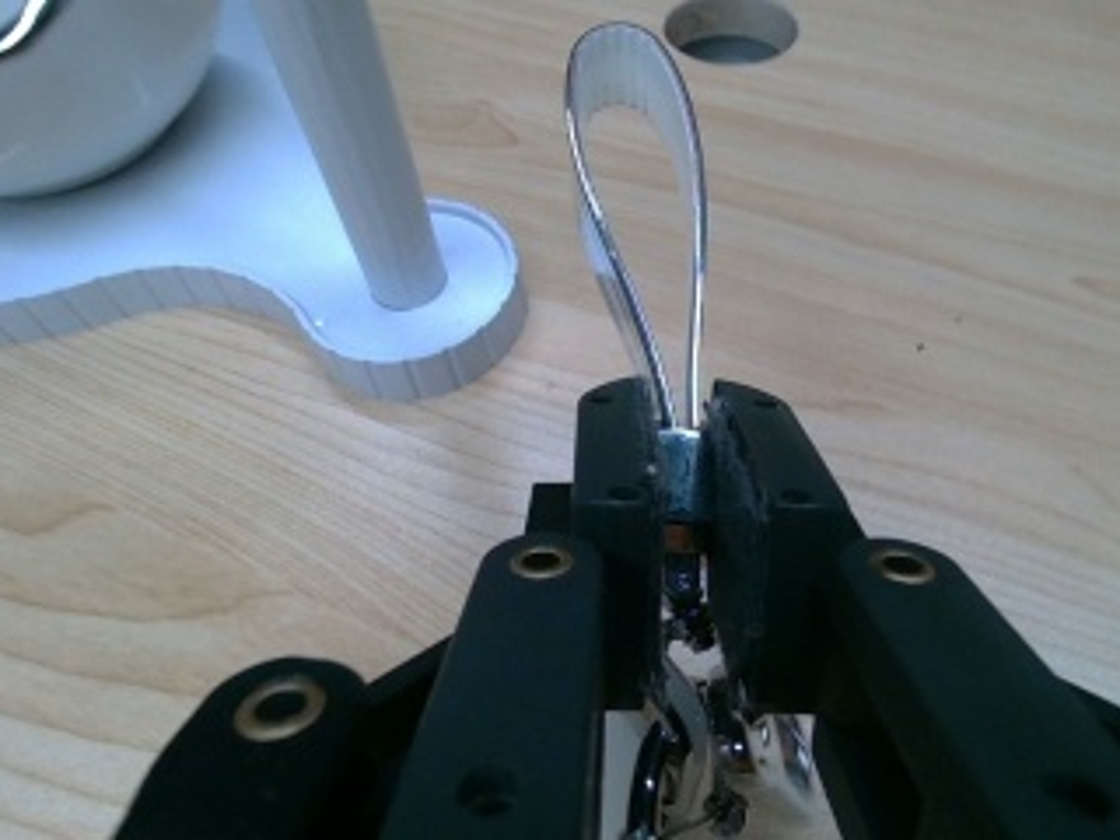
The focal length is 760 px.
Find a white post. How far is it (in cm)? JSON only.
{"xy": [372, 141], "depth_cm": 15.9}
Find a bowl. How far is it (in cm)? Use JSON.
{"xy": [29, 89], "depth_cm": 17.8}
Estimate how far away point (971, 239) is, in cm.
21.8
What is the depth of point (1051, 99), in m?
0.253
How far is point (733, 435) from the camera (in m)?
0.095
